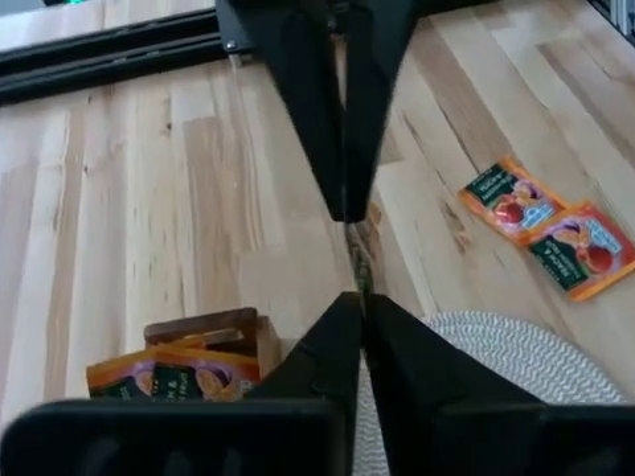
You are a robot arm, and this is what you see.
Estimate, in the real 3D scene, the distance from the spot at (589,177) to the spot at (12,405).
0.489 m
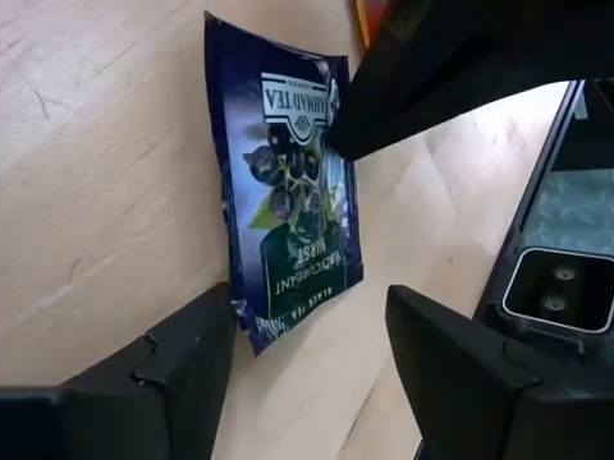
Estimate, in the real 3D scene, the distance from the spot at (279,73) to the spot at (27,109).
0.059 m
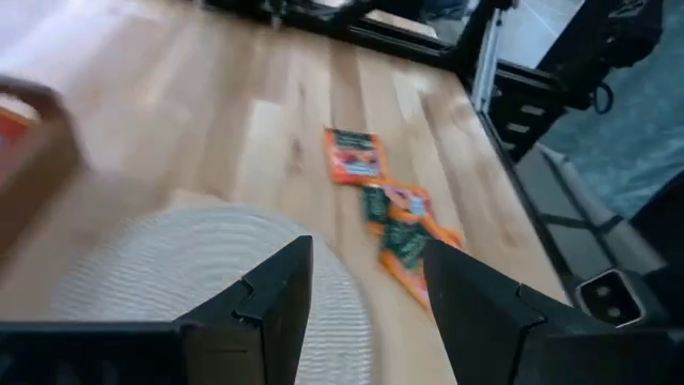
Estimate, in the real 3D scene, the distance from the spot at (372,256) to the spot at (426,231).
0.057 m
